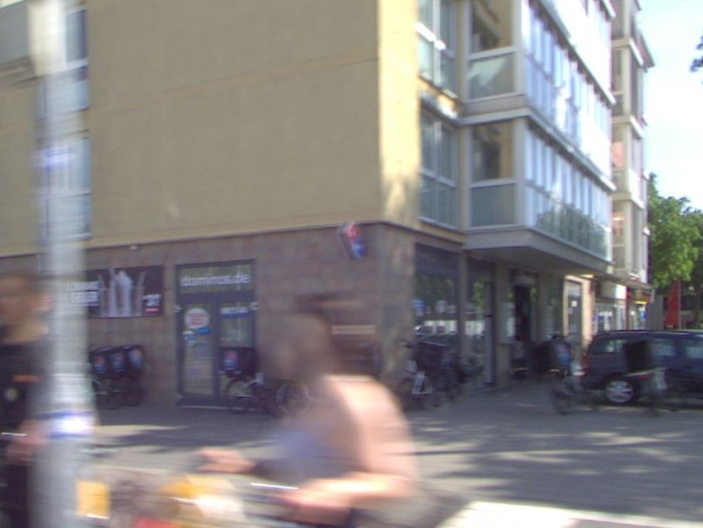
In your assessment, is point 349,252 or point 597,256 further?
point 597,256

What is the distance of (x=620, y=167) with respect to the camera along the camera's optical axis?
33314 mm

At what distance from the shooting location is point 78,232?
9.11 feet

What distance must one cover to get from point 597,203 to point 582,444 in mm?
16254

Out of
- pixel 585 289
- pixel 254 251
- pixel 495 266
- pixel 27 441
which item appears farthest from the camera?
pixel 585 289

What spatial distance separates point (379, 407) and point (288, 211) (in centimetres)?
1299

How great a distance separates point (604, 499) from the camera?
743cm

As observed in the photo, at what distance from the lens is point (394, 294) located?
1486 centimetres

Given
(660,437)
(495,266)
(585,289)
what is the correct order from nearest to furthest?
(660,437), (495,266), (585,289)

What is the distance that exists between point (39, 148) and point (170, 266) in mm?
13880

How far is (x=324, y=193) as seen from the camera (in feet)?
48.5

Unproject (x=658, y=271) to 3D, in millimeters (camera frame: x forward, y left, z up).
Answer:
(54551, -19410, -590)

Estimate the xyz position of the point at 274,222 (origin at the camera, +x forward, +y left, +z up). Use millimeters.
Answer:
(15204, 1469, 739)

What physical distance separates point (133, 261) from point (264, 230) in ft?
10.9

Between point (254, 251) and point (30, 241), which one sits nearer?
point (254, 251)

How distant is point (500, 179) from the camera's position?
20946mm

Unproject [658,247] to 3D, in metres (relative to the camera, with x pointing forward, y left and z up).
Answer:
(52.91, -18.76, 0.81)

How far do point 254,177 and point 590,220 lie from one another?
12.6 metres

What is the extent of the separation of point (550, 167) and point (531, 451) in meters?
11.6

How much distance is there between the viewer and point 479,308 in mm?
19954

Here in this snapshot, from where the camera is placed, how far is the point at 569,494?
758cm

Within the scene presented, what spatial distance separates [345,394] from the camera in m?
2.27

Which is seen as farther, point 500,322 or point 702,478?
point 500,322
